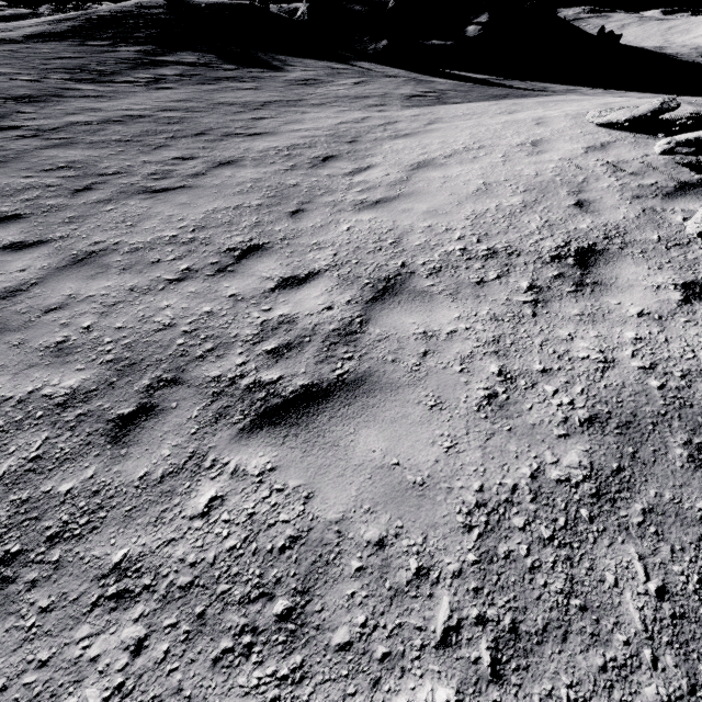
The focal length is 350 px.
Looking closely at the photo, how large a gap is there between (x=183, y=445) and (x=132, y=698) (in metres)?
1.42

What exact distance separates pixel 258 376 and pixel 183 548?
144cm

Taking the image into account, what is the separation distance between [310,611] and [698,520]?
2.28 meters

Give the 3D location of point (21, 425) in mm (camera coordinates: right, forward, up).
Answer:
(-2698, 2873, -606)

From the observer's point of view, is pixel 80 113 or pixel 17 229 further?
pixel 80 113

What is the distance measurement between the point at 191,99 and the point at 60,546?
14585mm

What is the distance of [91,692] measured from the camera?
175cm

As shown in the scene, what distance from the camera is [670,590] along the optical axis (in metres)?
1.84

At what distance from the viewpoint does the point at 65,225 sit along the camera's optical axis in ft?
17.9

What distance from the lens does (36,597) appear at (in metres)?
2.04

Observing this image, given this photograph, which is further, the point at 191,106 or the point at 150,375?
the point at 191,106

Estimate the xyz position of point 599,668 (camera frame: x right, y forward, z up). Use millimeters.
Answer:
(1184, 1673, -1513)

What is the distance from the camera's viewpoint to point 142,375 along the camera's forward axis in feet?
10.7

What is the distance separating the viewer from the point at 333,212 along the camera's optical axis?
573cm

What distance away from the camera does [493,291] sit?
3691 mm

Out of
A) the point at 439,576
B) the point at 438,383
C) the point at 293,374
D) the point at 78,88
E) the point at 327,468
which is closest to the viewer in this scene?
the point at 439,576

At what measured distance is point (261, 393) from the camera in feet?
10.00

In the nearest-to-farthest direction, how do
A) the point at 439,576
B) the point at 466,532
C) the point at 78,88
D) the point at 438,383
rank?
the point at 439,576 → the point at 466,532 → the point at 438,383 → the point at 78,88

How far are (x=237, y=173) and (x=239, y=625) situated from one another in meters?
7.42

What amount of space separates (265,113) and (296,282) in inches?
392

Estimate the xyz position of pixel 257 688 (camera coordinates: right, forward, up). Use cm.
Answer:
(-46, 172, -165)

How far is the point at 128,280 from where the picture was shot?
4.37 metres

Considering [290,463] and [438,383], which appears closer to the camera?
[290,463]
